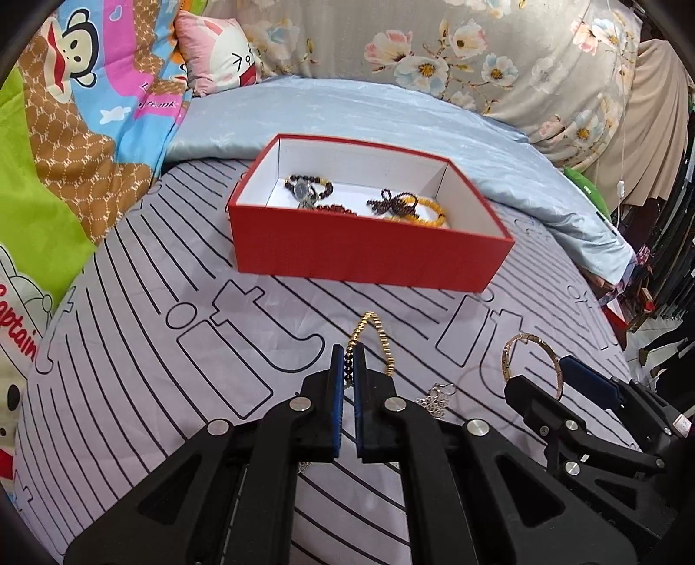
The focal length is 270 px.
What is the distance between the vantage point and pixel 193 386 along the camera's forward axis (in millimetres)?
141

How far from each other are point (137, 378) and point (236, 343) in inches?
3.20

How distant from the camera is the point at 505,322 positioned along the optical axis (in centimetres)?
21.8

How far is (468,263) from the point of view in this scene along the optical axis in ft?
0.68

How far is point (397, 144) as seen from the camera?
0.41 m

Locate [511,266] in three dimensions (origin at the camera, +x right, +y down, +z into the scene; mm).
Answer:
(197, -20, 278)

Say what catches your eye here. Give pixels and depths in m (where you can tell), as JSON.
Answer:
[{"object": "yellow bead bracelet", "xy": [427, 213]}, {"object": "bangle", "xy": [531, 361]}, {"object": "pale blue blanket", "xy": [348, 113], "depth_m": 0.514}, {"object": "cartoon monkey quilt", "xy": [87, 87]}, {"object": "red box", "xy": [369, 257], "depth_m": 0.202}, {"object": "gold bead bracelet", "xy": [378, 343]}]

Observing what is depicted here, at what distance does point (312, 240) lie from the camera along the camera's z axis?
7.47 inches

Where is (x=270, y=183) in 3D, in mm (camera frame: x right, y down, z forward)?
(-92, -119, 295)

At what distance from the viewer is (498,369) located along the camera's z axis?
184 millimetres

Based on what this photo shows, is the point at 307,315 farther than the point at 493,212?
No

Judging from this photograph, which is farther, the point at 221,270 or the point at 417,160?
the point at 417,160

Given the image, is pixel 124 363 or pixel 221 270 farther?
pixel 221 270

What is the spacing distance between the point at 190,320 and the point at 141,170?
0.29 metres

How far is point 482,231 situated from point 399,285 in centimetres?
10.9

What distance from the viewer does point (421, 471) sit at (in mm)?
47

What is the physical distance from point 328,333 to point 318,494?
0.361 feet

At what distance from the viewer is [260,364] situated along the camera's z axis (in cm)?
16.3
